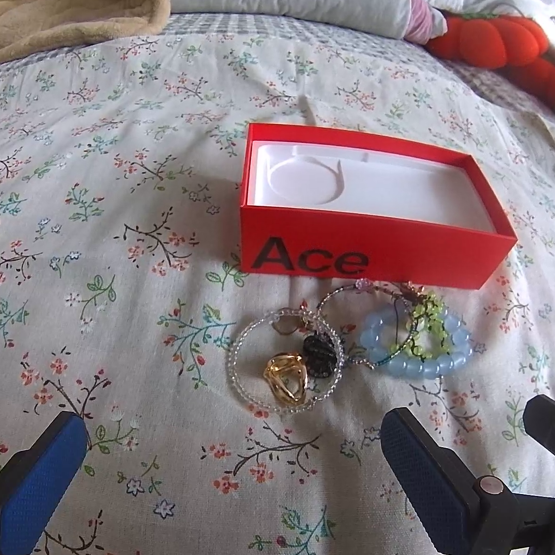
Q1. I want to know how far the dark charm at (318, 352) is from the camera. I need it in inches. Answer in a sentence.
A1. Looking through the camera, the dark charm at (318, 352) is about 7.2 inches away.

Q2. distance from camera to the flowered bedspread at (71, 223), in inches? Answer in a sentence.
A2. Relative to the camera, the flowered bedspread at (71, 223) sits at a depth of 9.4 inches.

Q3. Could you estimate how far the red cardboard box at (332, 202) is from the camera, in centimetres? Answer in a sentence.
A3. The camera sees the red cardboard box at (332, 202) at a depth of 20.7 centimetres.

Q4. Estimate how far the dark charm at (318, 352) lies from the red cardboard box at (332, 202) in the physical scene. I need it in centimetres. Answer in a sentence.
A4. The Euclidean distance from the red cardboard box at (332, 202) to the dark charm at (318, 352) measures 9.6 centimetres.

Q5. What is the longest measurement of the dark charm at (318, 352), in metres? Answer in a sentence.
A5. In the real world, the longest dimension of the dark charm at (318, 352) is about 0.026 metres.

